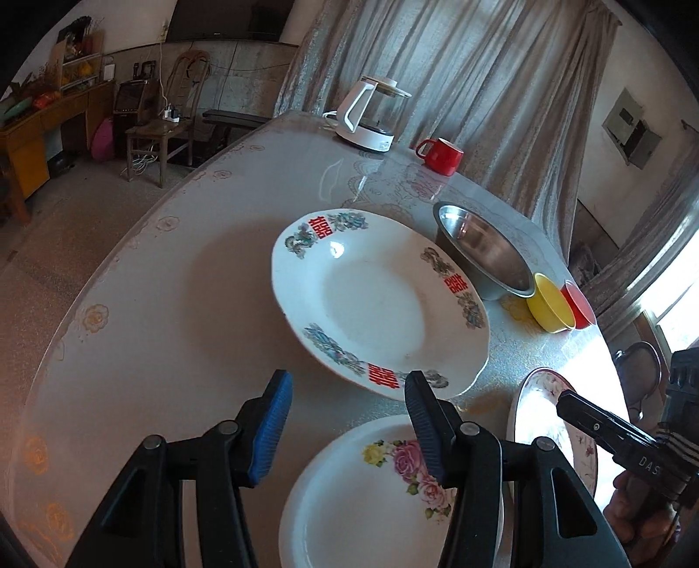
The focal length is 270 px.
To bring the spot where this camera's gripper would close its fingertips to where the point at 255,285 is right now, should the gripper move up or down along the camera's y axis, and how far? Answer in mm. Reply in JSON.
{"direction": "up", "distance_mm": 51}

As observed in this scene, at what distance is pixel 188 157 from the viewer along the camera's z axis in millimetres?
1564

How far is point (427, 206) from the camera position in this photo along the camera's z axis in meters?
0.440

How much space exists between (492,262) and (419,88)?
1.576 m

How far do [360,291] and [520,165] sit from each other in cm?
183.1

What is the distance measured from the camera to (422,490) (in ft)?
0.481

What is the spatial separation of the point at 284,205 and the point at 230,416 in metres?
0.238

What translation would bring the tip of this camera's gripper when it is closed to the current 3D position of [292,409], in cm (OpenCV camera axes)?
(-3.5, 3.3, 3.2)

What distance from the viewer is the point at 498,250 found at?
353 mm

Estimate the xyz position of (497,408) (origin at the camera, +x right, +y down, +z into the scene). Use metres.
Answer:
(0.147, 0.101, 0.219)

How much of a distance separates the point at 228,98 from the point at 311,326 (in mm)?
2125

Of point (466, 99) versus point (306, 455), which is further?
point (466, 99)

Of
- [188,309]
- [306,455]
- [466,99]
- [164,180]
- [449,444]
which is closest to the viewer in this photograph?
[449,444]

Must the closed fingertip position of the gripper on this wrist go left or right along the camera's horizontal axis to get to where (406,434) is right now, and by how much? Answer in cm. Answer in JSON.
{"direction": "right", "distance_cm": 3.9}

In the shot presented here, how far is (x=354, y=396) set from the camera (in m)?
0.183

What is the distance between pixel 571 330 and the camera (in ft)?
1.314

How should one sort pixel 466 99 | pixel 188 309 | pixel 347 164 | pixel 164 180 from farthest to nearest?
1. pixel 164 180
2. pixel 466 99
3. pixel 347 164
4. pixel 188 309

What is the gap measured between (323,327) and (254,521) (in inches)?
5.45

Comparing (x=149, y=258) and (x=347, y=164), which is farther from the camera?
(x=347, y=164)

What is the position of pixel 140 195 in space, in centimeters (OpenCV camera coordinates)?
(-134.3, -71.5, 124.4)

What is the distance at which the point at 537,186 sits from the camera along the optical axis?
1.345 metres

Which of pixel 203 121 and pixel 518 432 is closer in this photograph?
pixel 518 432

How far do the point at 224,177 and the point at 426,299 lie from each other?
288 mm

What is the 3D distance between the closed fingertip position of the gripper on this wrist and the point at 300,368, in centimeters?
6.2

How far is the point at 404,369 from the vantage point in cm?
19.9

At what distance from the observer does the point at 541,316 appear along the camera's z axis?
33.3cm

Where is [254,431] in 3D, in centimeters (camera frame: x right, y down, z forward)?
(-2.9, 4.0, 7.4)
